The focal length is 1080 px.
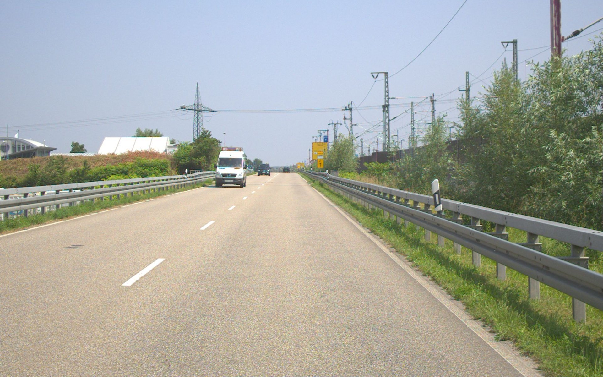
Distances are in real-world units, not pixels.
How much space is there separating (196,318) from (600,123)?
12175 mm

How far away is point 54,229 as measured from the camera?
24183 mm

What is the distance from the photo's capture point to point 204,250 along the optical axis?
1893 cm

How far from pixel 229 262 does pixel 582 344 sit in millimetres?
9014

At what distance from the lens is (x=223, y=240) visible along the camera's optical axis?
71.3 feet

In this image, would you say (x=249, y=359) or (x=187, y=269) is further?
(x=187, y=269)

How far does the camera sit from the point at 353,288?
13407 mm

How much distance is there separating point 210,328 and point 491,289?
147 inches

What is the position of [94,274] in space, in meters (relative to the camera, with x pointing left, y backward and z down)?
(2.79, -14.66, 1.21)

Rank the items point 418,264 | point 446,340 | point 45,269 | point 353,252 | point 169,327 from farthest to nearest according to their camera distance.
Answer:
point 353,252 → point 418,264 → point 45,269 → point 169,327 → point 446,340

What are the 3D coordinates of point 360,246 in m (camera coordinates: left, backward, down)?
(-1.14, -20.32, 1.16)

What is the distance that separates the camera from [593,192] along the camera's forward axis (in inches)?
782

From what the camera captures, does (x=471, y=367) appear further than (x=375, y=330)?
No

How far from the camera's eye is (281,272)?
50.1 feet

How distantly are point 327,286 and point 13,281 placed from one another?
3937 millimetres

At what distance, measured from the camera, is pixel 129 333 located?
381 inches

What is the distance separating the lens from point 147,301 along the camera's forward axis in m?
11.8

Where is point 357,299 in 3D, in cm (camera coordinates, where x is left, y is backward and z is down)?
(-67, -1230, 130)

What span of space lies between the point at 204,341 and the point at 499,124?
19930 mm

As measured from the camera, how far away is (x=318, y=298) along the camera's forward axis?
1233 cm

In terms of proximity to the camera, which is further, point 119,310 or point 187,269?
point 187,269

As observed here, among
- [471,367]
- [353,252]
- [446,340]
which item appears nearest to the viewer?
[471,367]

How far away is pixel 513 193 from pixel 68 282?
17074mm
